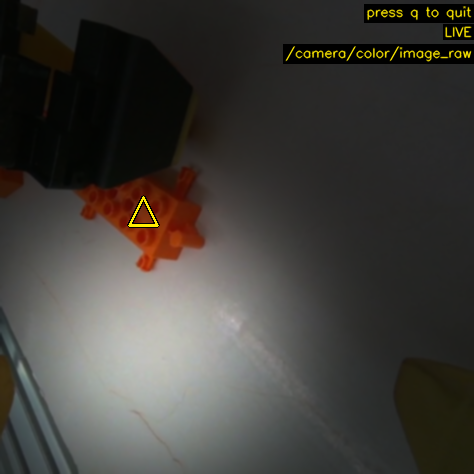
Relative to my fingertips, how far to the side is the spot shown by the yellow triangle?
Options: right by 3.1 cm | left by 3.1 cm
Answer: left by 3.1 cm
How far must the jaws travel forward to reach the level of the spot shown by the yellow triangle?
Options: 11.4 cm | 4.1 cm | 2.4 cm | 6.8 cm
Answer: 11.4 cm
